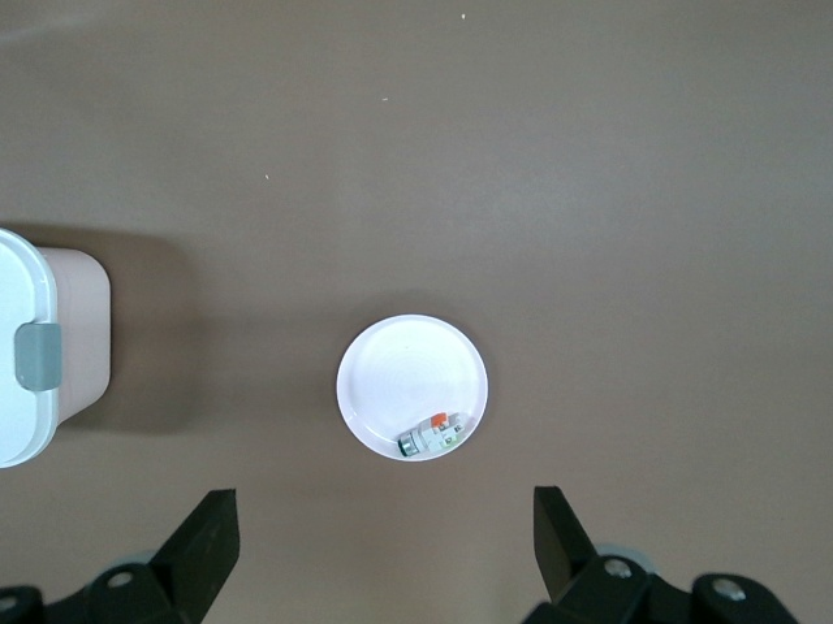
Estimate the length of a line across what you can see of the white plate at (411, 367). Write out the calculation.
Actual size ≈ 18.5 cm
Edge pixels: (337, 388), (487, 388)
Size in pixels = 487 - 337 = 150 px
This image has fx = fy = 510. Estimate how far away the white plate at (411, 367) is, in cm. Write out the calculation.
Distance from the camera = focal length * actual size / size in pixels = 510 * 18.5 / 150 = 62.9 cm
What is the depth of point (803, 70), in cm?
57.9
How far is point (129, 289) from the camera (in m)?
0.624
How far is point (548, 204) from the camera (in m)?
0.604
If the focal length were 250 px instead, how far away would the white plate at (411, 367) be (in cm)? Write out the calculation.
Distance from the camera = focal length * actual size / size in pixels = 250 * 18.5 / 150 = 30.8 cm
